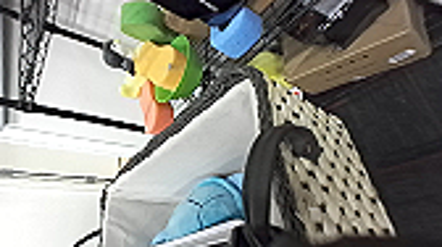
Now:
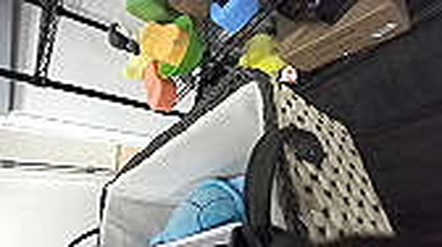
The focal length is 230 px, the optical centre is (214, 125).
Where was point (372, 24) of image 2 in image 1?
[388, 50]
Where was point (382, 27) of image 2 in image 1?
[399, 53]
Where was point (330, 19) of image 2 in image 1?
[341, 43]
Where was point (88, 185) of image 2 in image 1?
[90, 193]
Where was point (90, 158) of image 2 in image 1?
[91, 170]
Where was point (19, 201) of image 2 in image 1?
[17, 211]
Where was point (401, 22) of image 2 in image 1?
[420, 48]
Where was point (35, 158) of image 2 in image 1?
[34, 169]
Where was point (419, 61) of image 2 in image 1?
[439, 86]
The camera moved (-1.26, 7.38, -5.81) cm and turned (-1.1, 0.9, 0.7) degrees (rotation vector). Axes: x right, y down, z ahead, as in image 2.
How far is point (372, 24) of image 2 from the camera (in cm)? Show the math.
Match in image 1: (388, 50)
Lens distortion: small
With the camera's turn undone = (388, 50) rotated by (1.1, -0.9, -0.7) degrees = (383, 44)
Disparity in y = 44 - 24 = 20 px
Pixels from centre = 44 - 125 = -81 px
Depth = (focal length · move down - pixels from centre · move ahead) / disparity = (230 · 7.38 - (-81) · (-5.81)) / 20 = (1697.4 - 470.61) / 20 = 1226.79 / 20 = 61.3 cm
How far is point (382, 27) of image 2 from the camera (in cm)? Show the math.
Match in image 1: (399, 53)
Lens distortion: small
With the camera's turn undone = (399, 53) rotated by (1.1, -0.9, -0.7) degrees = (393, 47)
Disparity in y = 47 - 27 = 20 px
Pixels from centre = 47 - 125 = -78 px
Depth = (focal length · move down - pixels from centre · move ahead) / disparity = (230 · 7.38 - (-78) · (-5.81)) / 20 = (1697.4 - 453.18) / 20 = 1244.22 / 20 = 62.2 cm
